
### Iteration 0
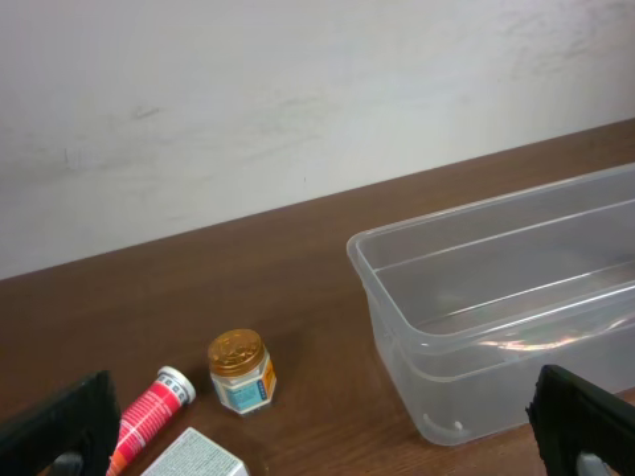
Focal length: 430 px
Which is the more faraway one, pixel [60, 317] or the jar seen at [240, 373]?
That's pixel [60, 317].
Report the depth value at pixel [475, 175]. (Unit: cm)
Roughly 63.2 cm from the viewpoint.
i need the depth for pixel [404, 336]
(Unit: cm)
Around 22.9 cm.

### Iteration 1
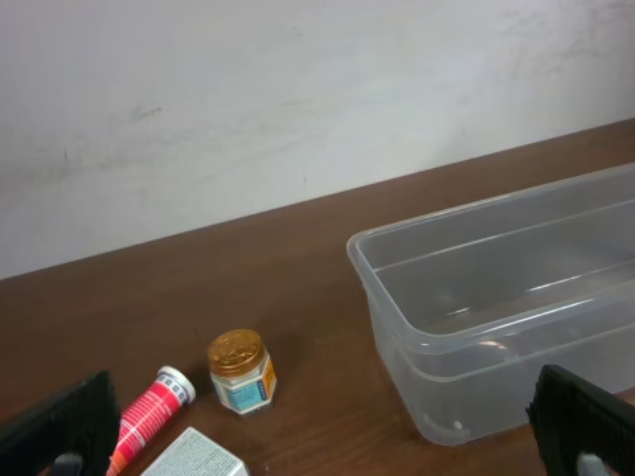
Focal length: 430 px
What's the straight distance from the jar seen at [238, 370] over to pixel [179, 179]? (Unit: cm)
My estimate is 37.0 cm.

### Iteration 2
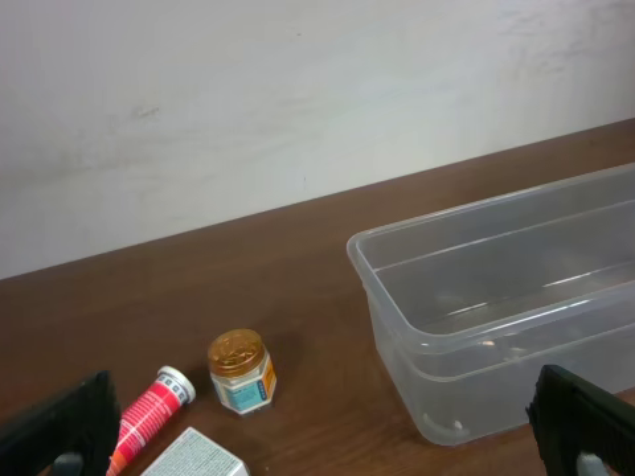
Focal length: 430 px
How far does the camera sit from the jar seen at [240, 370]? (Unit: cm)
29.4 cm, roughly.
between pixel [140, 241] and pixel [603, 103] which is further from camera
The farther one is pixel [603, 103].
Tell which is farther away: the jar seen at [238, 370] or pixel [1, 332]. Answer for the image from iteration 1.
The more distant is pixel [1, 332].
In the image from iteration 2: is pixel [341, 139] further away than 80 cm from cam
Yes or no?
No.
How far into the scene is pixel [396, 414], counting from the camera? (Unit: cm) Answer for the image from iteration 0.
It's about 29.4 cm away.
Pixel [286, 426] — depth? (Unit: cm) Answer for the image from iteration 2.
Estimated at 30.1 cm.
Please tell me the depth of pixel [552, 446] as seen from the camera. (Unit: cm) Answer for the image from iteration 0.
Roughly 8.6 cm from the viewpoint.
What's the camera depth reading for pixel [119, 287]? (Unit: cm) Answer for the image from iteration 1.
It's about 51.3 cm away.
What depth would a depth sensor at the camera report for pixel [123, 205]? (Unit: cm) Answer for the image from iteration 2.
Roughly 58.8 cm.
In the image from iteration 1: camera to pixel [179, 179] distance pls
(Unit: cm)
Pixel [179, 179] sits about 59.2 cm away.
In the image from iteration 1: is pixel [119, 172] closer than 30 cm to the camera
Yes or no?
No.
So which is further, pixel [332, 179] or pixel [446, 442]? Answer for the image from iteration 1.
My answer is pixel [332, 179].
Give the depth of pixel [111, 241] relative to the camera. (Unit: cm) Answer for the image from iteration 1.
Maybe 60.4 cm.
